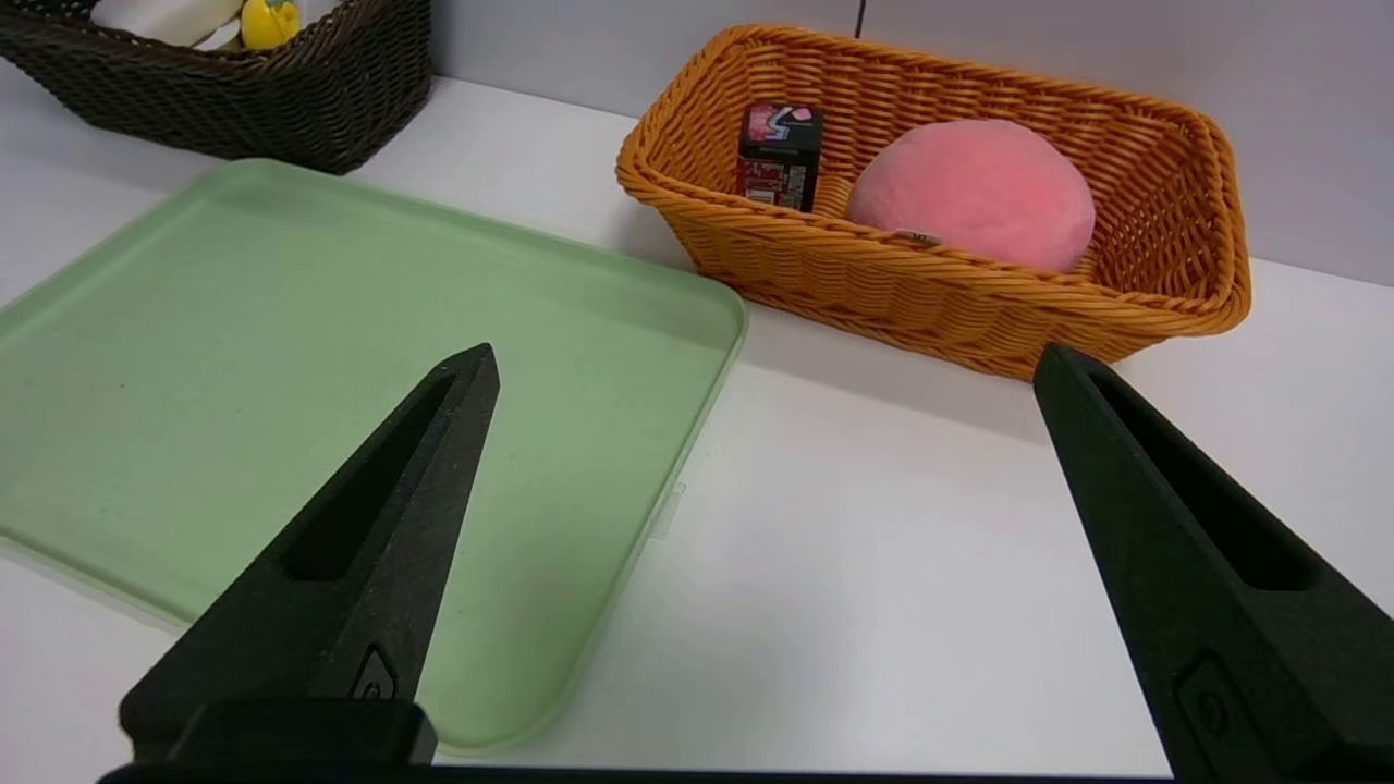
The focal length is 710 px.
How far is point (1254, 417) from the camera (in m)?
0.37
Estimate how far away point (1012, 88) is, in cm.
41.3
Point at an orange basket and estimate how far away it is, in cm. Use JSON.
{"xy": [1187, 163], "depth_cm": 37.9}
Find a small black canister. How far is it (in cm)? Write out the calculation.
Pixel: (779, 152)
Edges: (738, 150), (818, 160)
Size in the image = √((818 − 738)² + (160 − 150)²) = 81 px
Real size ≈ 3.9 cm
Distance = focal length × real size ÷ size in the image = 710 × 3.9 ÷ 81 = 34.2 cm
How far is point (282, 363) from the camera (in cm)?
37.1
